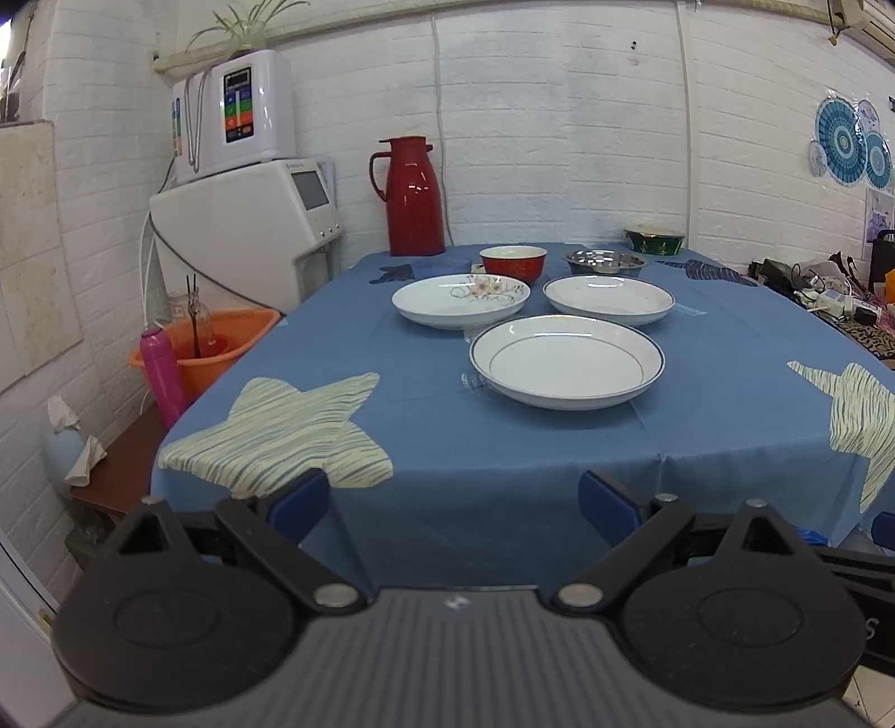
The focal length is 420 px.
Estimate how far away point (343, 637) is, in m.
0.049
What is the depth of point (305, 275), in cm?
93.6
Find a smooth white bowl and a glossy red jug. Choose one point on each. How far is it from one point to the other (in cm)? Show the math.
Smooth white bowl: at (551, 362), depth ≈ 40.2 cm
Glossy red jug: at (411, 195), depth ≈ 91.3 cm
Offset across the image ≈ 45.2 cm
Depth offset = 91.3 - 40.2 = 51.1 cm
Total distance = √(offset across the image² + depth offset²) = √(45.2² + 51.1²) = 68.2 cm
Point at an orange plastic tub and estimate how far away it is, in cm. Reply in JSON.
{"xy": [238, 330], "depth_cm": 90.5}
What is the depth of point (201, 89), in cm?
66.1
